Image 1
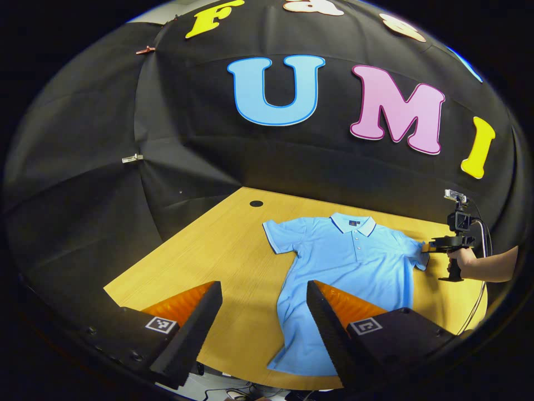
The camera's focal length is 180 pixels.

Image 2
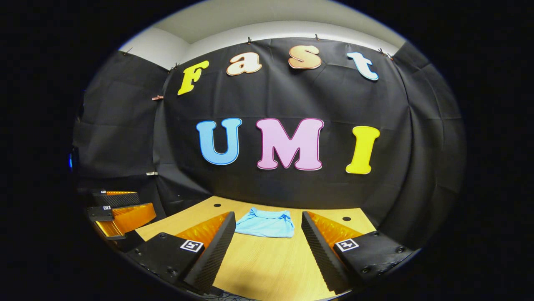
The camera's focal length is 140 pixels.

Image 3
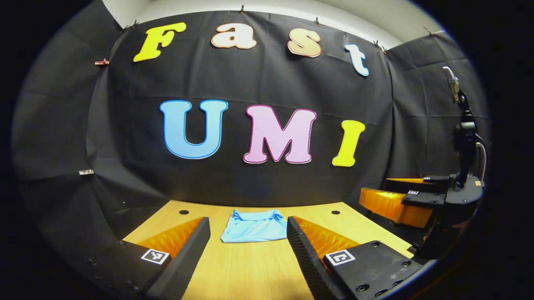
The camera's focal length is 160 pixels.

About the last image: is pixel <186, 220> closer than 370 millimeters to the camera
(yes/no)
No
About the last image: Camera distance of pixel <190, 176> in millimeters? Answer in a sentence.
From where the picture was taken, pixel <190, 176> is about 750 millimeters away.
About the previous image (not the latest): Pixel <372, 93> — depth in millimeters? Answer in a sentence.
The camera's distance to pixel <372, 93> comes out to 547 millimeters.
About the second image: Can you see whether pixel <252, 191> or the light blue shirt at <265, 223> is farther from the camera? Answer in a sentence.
Seen from the camera, of pixel <252, 191> and the light blue shirt at <265, 223> the further one is pixel <252, 191>.
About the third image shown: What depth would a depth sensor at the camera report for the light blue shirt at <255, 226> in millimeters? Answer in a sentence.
The light blue shirt at <255, 226> appears at a camera distance of 673 millimeters.
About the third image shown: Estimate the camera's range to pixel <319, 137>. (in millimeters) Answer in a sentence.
The z-distance from the camera to pixel <319, 137> is 799 millimeters.
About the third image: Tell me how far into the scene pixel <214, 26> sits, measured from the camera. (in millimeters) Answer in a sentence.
The depth of pixel <214, 26> is 609 millimeters.
